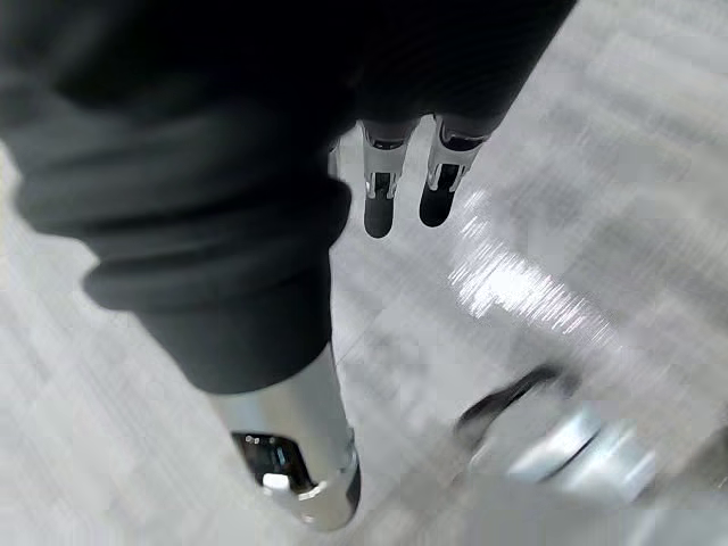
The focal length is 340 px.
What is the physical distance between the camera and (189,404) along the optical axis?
614 mm

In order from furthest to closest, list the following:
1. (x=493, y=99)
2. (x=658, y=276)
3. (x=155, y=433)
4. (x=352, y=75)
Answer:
(x=155, y=433) → (x=658, y=276) → (x=493, y=99) → (x=352, y=75)

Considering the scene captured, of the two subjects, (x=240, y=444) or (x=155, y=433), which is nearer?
(x=240, y=444)

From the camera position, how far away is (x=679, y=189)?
20.07 inches

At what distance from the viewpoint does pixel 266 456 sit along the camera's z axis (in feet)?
0.332

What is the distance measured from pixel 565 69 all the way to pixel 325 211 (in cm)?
72.1

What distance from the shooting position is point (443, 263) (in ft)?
1.848

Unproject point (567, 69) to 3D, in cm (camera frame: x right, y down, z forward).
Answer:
(36.0, -36.4, 57.4)

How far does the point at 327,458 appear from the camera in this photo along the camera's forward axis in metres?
0.109

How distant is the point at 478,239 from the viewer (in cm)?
55.8

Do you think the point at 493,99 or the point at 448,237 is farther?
the point at 448,237

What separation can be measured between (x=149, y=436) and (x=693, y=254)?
929 mm

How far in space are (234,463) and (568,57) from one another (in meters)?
0.889

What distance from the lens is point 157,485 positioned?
60.9cm

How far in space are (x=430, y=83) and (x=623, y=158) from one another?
2.105 feet

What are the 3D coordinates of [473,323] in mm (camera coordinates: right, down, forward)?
(188, 59, 535)

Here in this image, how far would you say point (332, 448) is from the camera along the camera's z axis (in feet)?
0.358

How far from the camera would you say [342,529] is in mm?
525

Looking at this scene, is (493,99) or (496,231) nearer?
(493,99)

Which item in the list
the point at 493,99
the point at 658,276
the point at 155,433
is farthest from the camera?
the point at 155,433

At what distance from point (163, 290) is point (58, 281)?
94.5cm

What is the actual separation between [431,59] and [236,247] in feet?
0.156

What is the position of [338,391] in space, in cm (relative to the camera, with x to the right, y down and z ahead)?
(-0.5, 3.2, 10.4)
